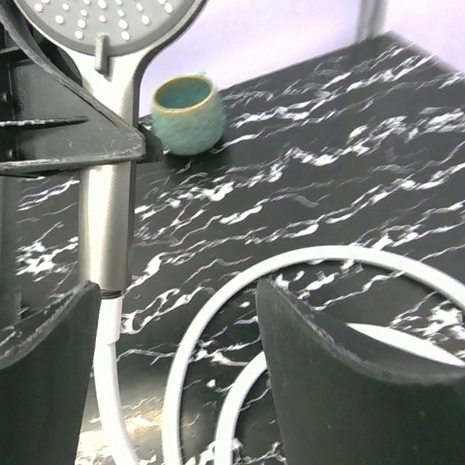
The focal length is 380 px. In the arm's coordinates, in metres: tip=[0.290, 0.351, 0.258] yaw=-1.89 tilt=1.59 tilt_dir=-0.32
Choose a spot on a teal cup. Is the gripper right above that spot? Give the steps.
Teal cup: pixel (176, 125)
Going straight down, the gripper lands at: (228, 433)
Error right in the picture ≈ -0.033 m
Error up in the picture ≈ 0.373 m
Picture right, in the arm's axes = (cos(yaw), sin(yaw)) = (cos(-1.89), sin(-1.89)) = (-0.314, -0.949)
Picture up, in the arm's axes = (-sin(yaw), cos(yaw)) = (0.949, -0.314)
Move = error right * picture right + error up * picture up = -0.033 * (-0.314, -0.949) + 0.373 * (0.949, -0.314) = (0.364, -0.086) m
Target = tip + move = (0.290, 0.351) + (0.364, -0.086) = (0.654, 0.265) m
Length of the move = sqrt(0.364^2 + (-0.086)^2) = 0.374 m
Lined up (within 0.02 m)? 0.374 >= 0.02, so no
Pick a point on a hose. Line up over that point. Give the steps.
Hose: pixel (423, 273)
Going straight down, the gripper lands at: (228, 433)
Error right in the picture ≈ 0.208 m
Error up in the picture ≈ 0.136 m
Picture right, in the arm's axes = (cos(yaw), sin(yaw)) = (cos(-1.89), sin(-1.89)) = (-0.314, -0.949)
Picture up, in the arm's axes = (-sin(yaw), cos(yaw)) = (0.949, -0.314)
Move = error right * picture right + error up * picture up = 0.208 * (-0.314, -0.949) + 0.136 * (0.949, -0.314) = (0.064, -0.240) m
Target = tip + move = (0.290, 0.351) + (0.064, -0.240) = (0.354, 0.111) m
Length of the move = sqrt(0.064^2 + (-0.240)^2) = 0.248 m
Lined up to begin with (within 0.02 m)? 0.248 >= 0.02, so no
